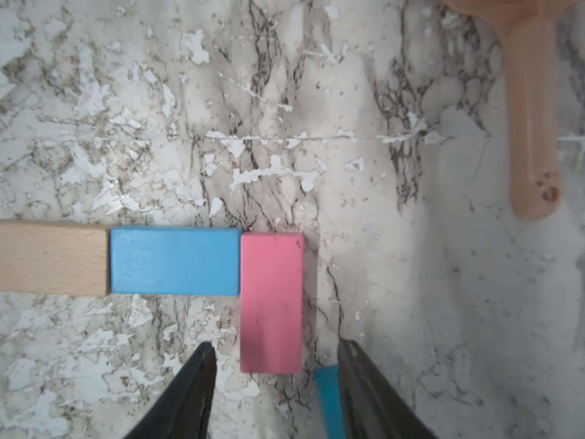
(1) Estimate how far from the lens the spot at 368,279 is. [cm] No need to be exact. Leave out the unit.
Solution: 13
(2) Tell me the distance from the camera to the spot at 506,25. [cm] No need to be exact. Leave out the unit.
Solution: 13
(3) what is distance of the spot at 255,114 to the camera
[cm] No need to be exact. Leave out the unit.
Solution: 12
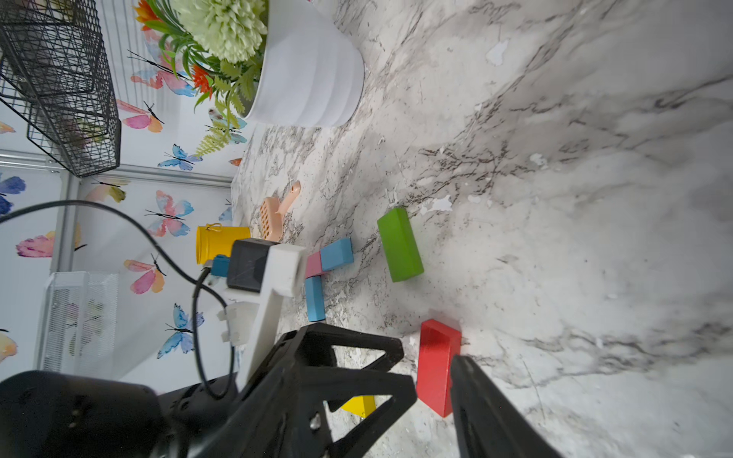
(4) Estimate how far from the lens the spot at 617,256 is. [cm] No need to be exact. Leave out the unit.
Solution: 13
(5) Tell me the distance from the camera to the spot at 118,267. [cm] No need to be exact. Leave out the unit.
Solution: 73
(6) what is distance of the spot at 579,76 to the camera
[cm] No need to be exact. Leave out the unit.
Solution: 15
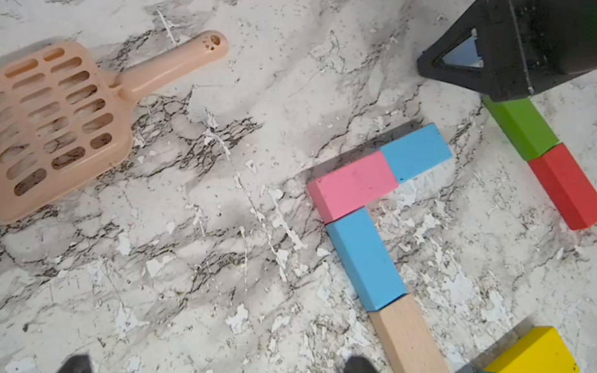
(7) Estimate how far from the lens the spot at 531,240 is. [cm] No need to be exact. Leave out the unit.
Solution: 39
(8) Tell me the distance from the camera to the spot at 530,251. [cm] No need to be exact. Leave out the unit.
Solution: 39
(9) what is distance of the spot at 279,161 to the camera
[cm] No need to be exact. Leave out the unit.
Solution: 33
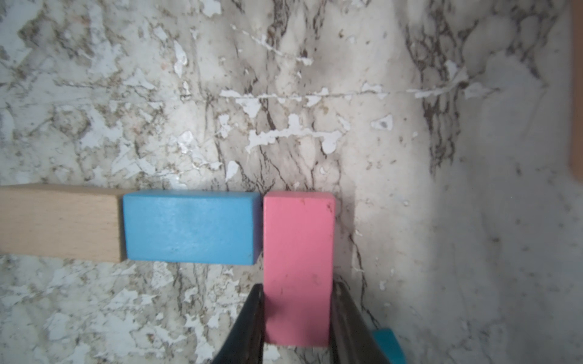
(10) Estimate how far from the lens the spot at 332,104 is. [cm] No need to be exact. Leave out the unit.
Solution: 9
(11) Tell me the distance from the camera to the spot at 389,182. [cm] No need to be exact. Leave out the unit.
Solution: 10
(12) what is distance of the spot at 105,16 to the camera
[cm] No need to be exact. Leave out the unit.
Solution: 9
